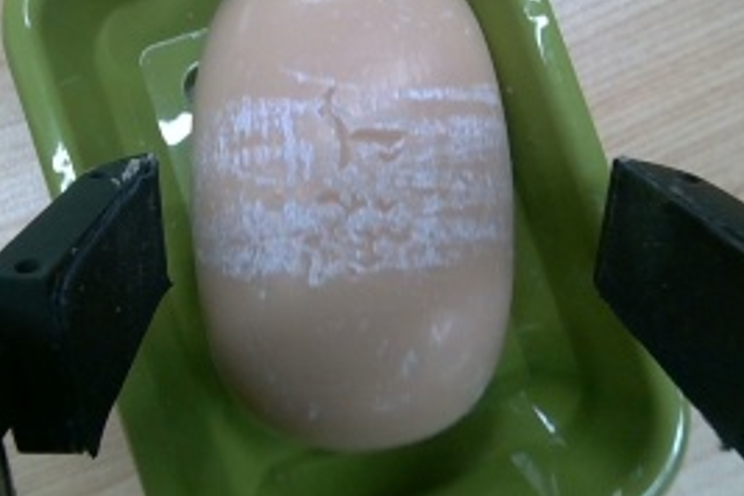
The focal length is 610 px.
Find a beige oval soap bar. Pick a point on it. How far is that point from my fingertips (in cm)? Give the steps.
Where the fingertips would meet: at (372, 224), depth ~ 11.4 cm
Beige oval soap bar: at (355, 179), depth ~ 9.9 cm
Forward = object depth - fingertip depth = 9.9 - 11.4 = -1.5 cm
Right of the fingertips ~ -0.4 cm
Down from the fingertips ~ -0.8 cm
Straight-line distance = sqrt(forward**2 + right**2 + down**2) = sqrt((-1.5)**2 + (-0.4)**2 + (-0.8)**2) = 1.7 cm
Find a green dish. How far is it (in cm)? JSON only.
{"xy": [564, 447], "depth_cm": 11.3}
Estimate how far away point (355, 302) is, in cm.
9.7
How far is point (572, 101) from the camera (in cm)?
10.6
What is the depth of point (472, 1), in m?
0.116
